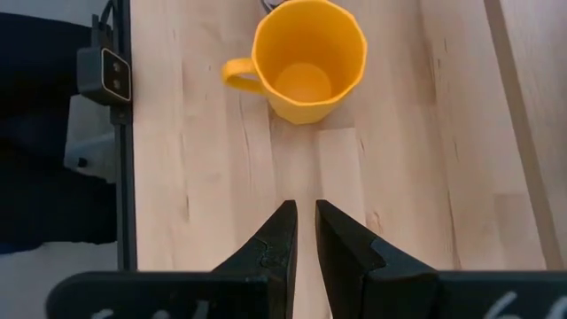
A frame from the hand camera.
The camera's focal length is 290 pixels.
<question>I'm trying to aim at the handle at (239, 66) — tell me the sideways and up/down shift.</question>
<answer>In its own frame, the gripper should go toward the handle at (239, 66) by 45 mm left and 46 mm up.</answer>
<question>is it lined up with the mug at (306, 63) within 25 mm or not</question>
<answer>No.</answer>
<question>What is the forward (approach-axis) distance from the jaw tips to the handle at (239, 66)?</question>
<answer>To be level with the handle at (239, 66), the gripper must still advance 153 mm.</answer>
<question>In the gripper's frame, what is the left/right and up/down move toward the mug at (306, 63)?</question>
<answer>To center the mug at (306, 63) on the tool axis, the gripper moves 16 mm right and 47 mm up.</answer>
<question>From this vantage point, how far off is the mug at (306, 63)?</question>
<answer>The estimated depth of the mug at (306, 63) from the camera is 311 mm.</answer>
